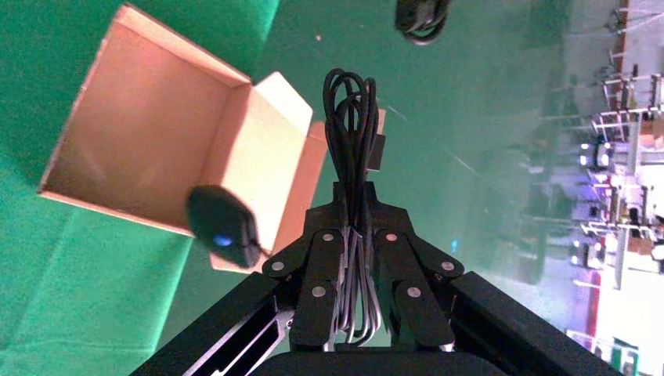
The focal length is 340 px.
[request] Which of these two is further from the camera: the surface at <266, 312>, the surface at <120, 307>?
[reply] surface at <120, 307>
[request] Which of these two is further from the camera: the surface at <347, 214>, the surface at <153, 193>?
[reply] surface at <153, 193>
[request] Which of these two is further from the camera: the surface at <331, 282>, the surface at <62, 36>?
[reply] surface at <62, 36>
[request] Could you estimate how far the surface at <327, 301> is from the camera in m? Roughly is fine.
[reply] 0.09
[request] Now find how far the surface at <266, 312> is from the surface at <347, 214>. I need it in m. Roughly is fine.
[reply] 0.05
